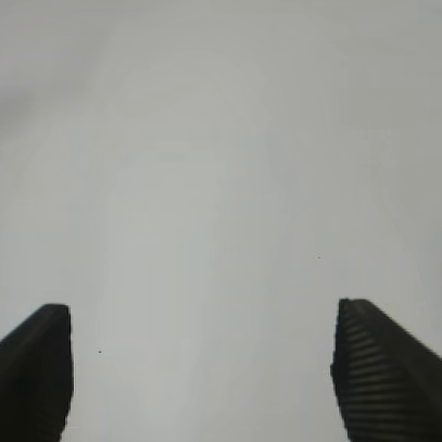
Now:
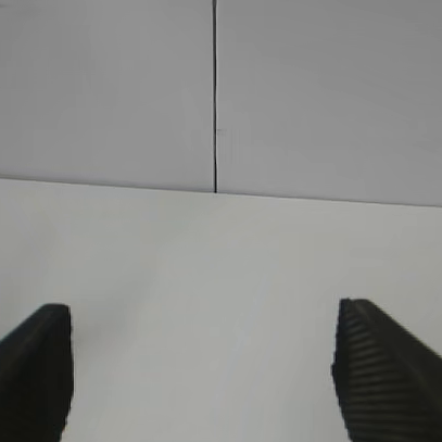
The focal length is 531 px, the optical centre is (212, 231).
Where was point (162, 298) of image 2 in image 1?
[119, 61]
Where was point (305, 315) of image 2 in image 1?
[264, 74]
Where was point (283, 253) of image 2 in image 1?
[244, 20]
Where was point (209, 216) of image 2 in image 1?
out of view
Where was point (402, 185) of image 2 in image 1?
out of view
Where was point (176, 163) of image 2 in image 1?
out of view
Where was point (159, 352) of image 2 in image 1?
[118, 107]
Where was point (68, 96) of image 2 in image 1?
out of view
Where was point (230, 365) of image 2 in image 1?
[189, 117]
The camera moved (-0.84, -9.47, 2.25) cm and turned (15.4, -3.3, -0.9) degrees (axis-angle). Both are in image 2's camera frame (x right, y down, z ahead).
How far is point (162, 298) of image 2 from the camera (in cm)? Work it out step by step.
Same point in image 1: (119, 61)
Lens distortion: small
With the camera's turn undone = (119, 61) rotated by (-15.4, 3.3, 0.9) degrees = (155, 209)
Disparity in y = 209 − 298 = -89 px
Pixels from centre = 209 − 231 = -22 px
Depth = (focal length × move down − pixels from centre × move ahead) / disparity = (531 × (-9.47) − (-22) × 2.25) / (-89) = (-5028.57 − (-49.5)) / (-89) = -4979.07 / (-89) = 55.9 cm
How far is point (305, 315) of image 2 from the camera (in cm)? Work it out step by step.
Same point in image 1: (264, 74)
Lens distortion: small
With the camera's turn undone = (264, 74) rotated by (-15.4, 3.3, 0.9) degrees = (294, 222)
Disparity in y = 222 − 315 = -93 px
Pixels from centre = 222 − 231 = -9 px
Depth = (focal length × move down − pixels from centre × move ahead) / disparity = (531 × (-9.47) − (-9) × 2.25) / (-93) = (-5028.57 − (-20.25)) / (-93) = -5008.32 / (-93) = 53.9 cm
